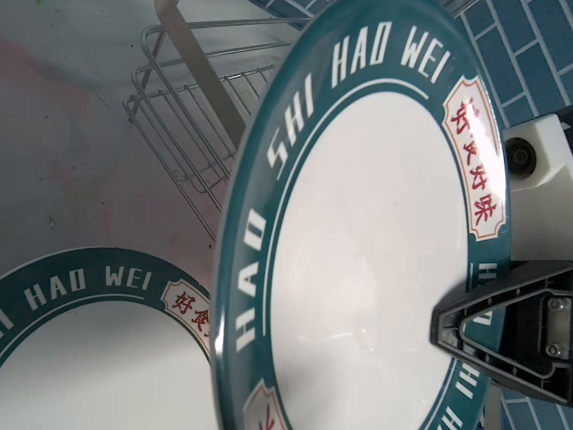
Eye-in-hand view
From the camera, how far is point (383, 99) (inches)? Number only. 5.3
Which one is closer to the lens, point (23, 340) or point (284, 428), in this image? point (284, 428)
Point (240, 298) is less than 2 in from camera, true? no
